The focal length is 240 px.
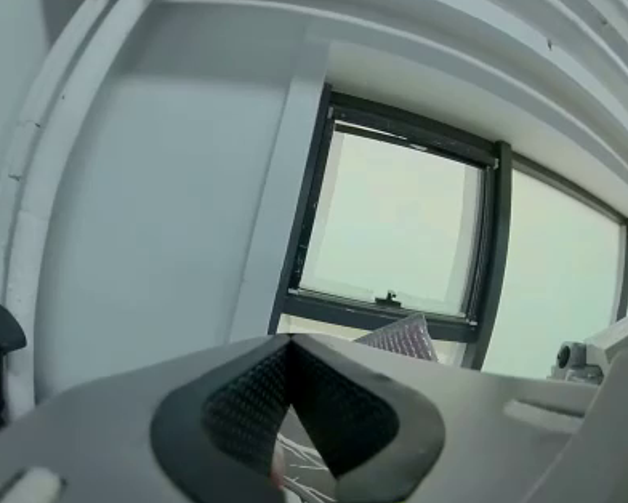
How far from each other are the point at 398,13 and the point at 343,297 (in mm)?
1172

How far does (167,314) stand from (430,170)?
120.2 cm

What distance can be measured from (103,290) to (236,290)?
1.463 ft

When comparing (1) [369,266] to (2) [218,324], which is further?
(1) [369,266]

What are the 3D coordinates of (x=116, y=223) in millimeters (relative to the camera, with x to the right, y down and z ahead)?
(-607, -70, 600)

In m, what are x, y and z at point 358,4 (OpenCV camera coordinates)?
(0.199, -0.940, 0.644)

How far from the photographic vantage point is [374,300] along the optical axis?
103.5 centimetres

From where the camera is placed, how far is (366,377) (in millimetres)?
79

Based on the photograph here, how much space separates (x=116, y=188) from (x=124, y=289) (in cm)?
32.0

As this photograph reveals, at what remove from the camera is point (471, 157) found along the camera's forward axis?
0.99 metres

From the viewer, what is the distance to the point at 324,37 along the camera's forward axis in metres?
0.63

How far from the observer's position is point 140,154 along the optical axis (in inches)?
23.67

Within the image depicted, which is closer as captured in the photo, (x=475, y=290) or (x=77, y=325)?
(x=77, y=325)

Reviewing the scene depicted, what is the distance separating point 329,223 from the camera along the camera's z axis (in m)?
1.02

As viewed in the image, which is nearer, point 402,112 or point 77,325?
point 77,325

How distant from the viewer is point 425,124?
978mm

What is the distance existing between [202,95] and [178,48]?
25.9 cm

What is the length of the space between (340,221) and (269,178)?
46.9cm

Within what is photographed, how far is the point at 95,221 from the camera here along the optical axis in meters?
0.59

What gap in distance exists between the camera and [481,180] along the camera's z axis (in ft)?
3.50

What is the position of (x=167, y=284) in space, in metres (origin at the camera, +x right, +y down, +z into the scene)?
(-0.416, 0.104, 0.622)
